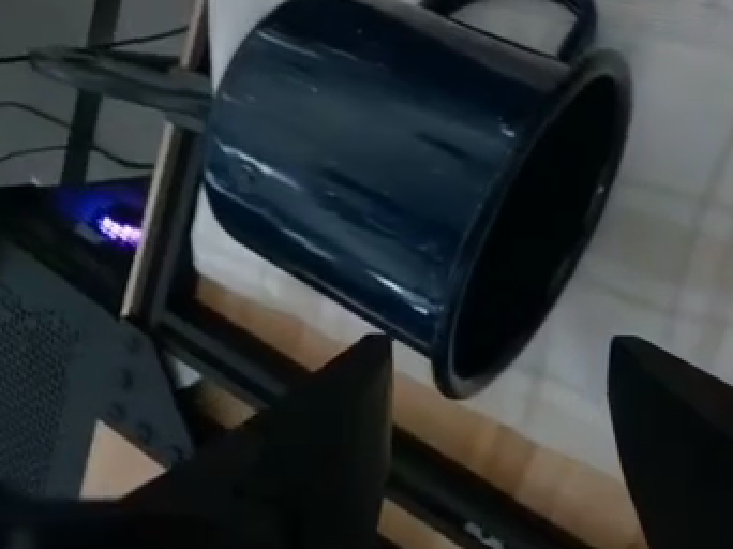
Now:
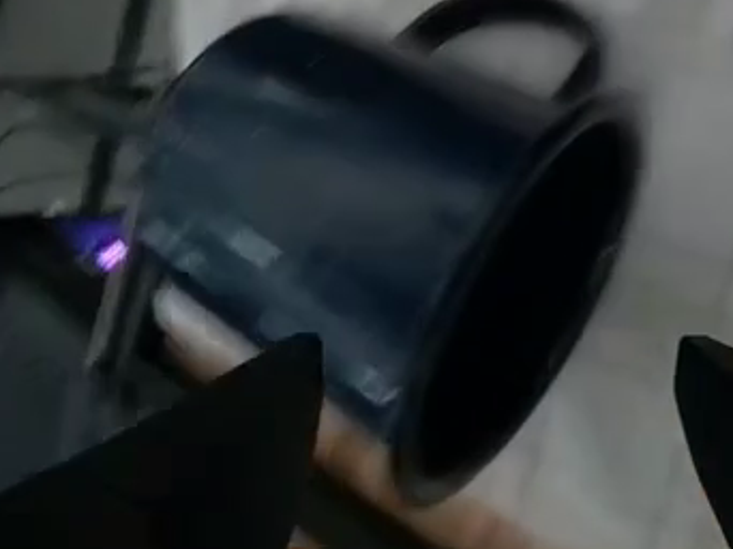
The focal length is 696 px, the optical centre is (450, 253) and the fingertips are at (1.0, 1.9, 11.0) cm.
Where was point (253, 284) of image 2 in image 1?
[312, 223]
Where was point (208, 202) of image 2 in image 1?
[272, 153]
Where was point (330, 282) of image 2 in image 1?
[378, 217]
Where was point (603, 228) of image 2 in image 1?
[599, 170]
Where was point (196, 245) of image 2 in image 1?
[261, 191]
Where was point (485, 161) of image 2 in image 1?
[506, 112]
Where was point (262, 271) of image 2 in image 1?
[319, 211]
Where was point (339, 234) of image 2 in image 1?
[385, 178]
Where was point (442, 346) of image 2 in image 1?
[472, 272]
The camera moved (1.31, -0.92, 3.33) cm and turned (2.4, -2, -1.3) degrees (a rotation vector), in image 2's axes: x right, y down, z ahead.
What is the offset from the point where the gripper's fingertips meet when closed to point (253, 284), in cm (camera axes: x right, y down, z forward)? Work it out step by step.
Same point in image 1: (312, 223)
Lens distortion: small
Corrected for the turn = (312, 223) rotated by (-2.4, 2, 1.3) degrees = (338, 249)
Shift in x = 338 - 253 = 85 px
Pixels from centre = 338 - 450 = -112 px
Depth = (focal length * move right - pixels from centre * move ahead) / shift = (696 * 1.31 - (-112) * 3.33) / 85 = (911.76 - (-372.96)) / 85 = 1284.72 / 85 = 15.1 cm
Right of the camera = (x - centre x) * depth / focal length = (253 - 450) * 15.1 / 696 = -4.3 cm
Down from the camera = (y - centre y) * depth / focal length = (284 - 253) * 15.1 / 696 = 0.7 cm
From the fingertips = (right, down, depth) - fingertips = (-4.3, 0.7, 15.1) - (1.0, 1.9, 11.0) = (-5.3, -1.2, 4.1) cm
Between the fingers? no
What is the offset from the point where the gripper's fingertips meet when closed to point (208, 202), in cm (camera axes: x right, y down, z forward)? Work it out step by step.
Same point in image 1: (272, 153)
Lens distortion: small
Corrected for the turn = (272, 153) rotated by (-2.4, 2, 1.3) degrees = (300, 180)
Shift in x = 300 - 208 = 92 px
Pixels from centre = 300 - 450 = -150 px
Depth = (focal length * move right - pixels from centre * move ahead) / shift = (696 * 1.31 - (-150) * 3.33) / 92 = (911.76 - (-499.5)) / 92 = 1411.26 / 92 = 15.3 cm
Right of the camera = (x - centre x) * depth / focal length = (208 - 450) * 15.3 / 696 = -5.3 cm
Down from the camera = (y - centre y) * depth / focal length = (202 - 253) * 15.3 / 696 = -1.1 cm
From the fingertips = (right, down, depth) - fingertips = (-5.3, -1.1, 15.3) - (1.0, 1.9, 11.0) = (-6.3, -3.0, 4.3) cm
Between the fingers? no
